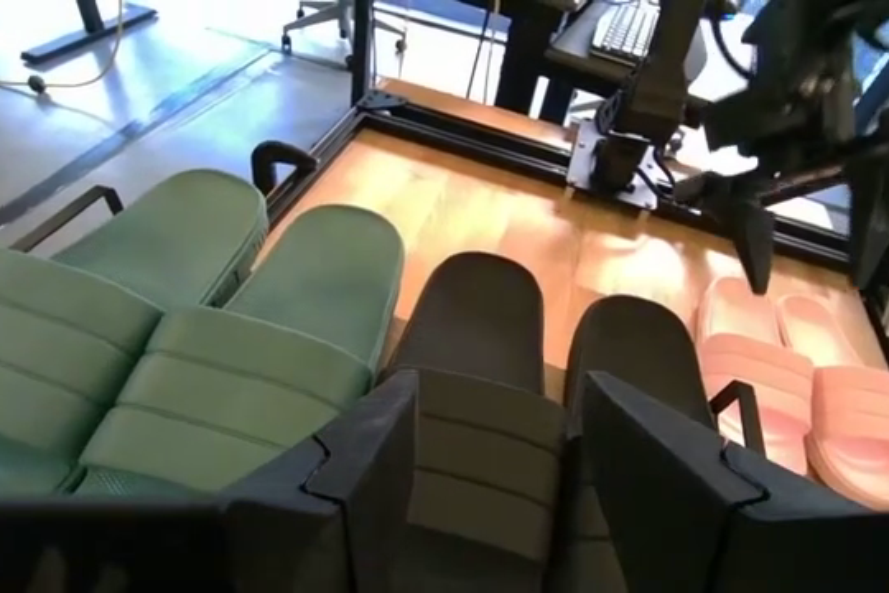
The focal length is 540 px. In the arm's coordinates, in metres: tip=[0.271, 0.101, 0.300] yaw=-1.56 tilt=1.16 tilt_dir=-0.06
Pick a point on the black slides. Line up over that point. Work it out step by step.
Black slides: at (484, 330)
Going straight down, the gripper lands at: (432, 589)
Error right in the picture ≈ 0.022 m
Error up in the picture ≈ 0.125 m
Picture right, in the arm's axes = (cos(yaw), sin(yaw)) = (cos(-1.56), sin(-1.56)) = (0.011, -1.000)
Picture up, in the arm's axes = (-sin(yaw), cos(yaw)) = (1.000, 0.011)
Move = error right × picture right + error up × picture up = 0.022 × (0.011, -1.000) + 0.125 × (1.000, 0.011) = (0.125, -0.021) m
Goal = tip + move = (0.271, 0.101) + (0.125, -0.021) = (0.396, 0.080) m
Length of the move = √(0.125² + (-0.021)²) = 0.127 m
Already lined up (within 0.02 m)? 0.127 ≥ 0.02, so no
